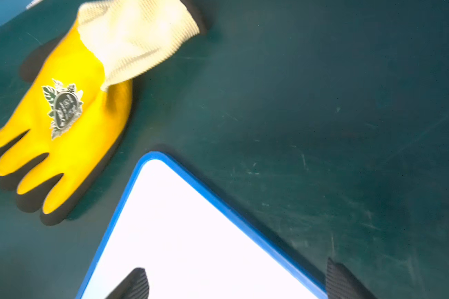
**To come at the yellow glove from its side facing the gripper, should you approach it from its left or right, in the camera's view?**
right

**Would the test x > width / 2 evaluate to true for the yellow glove?**
no

